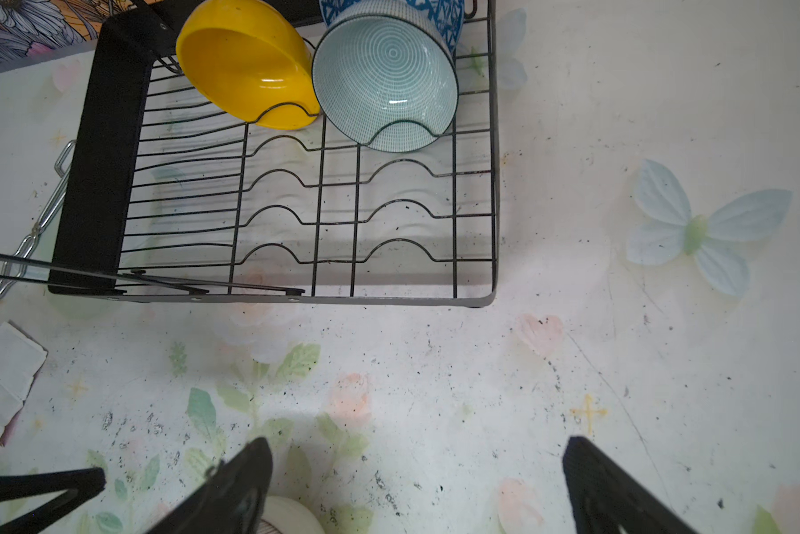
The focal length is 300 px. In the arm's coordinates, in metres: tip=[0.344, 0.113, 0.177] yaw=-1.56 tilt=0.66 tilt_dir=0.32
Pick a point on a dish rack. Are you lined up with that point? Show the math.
Dish rack: at (212, 208)
Going straight down, the gripper lands at: (460, 378)
Error right in the picture: about -0.269 m
Error up in the picture: about 0.166 m
Picture right, in the arm's axes = (cos(yaw), sin(yaw)) = (cos(-1.56), sin(-1.56)) = (0.011, -1.000)
Picture up, in the arm's axes = (-sin(yaw), cos(yaw)) = (1.000, 0.011)
Move = error right * picture right + error up * picture up = -0.269 * (0.011, -1.000) + 0.166 * (1.000, 0.011) = (0.163, 0.271) m
New position = tip + move = (0.344, 0.113) + (0.163, 0.271) = (0.507, 0.384) m
Length of the move = sqrt(0.163^2 + 0.271^2) = 0.316 m
Lined up (within 0.02 m)? 0.316 >= 0.02, so no
